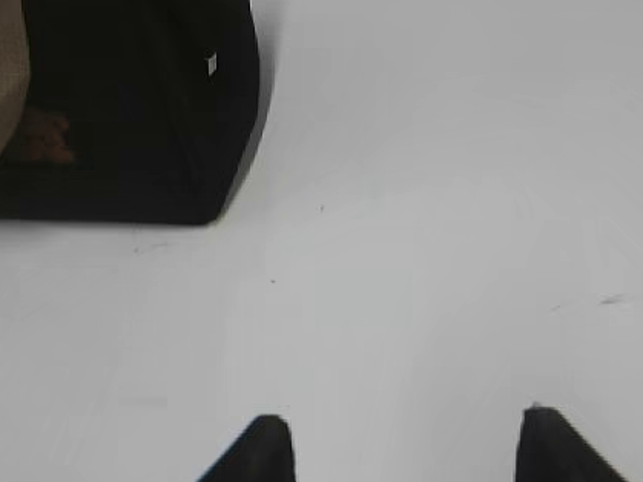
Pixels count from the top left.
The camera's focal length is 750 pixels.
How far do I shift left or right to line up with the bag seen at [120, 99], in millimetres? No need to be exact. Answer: left 134 mm
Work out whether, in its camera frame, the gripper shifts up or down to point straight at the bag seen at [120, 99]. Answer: up
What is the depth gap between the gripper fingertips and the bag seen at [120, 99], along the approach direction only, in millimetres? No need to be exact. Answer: 280 mm
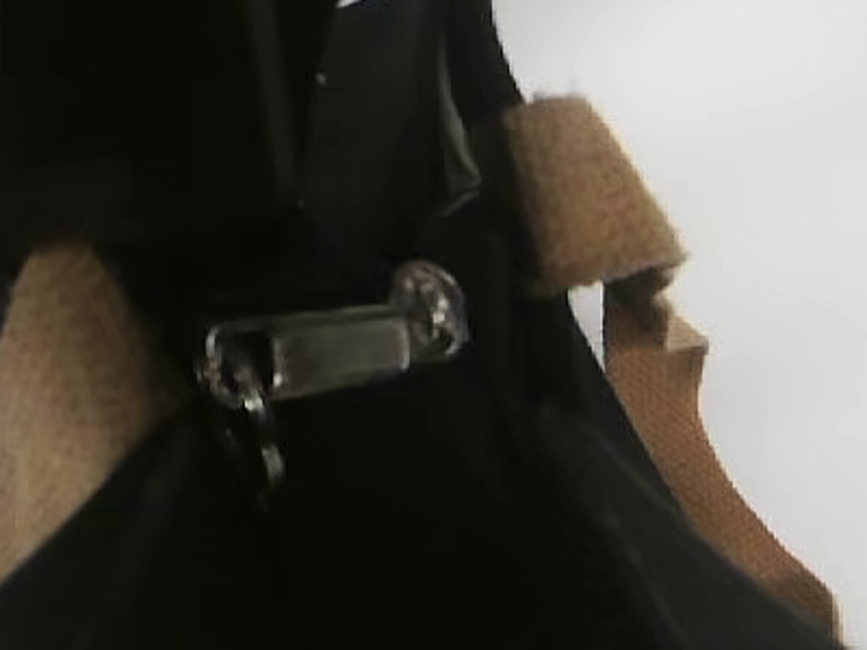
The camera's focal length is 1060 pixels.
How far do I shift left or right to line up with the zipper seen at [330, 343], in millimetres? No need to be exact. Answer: left 4 mm
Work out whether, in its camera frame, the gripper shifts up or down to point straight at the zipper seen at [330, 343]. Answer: up
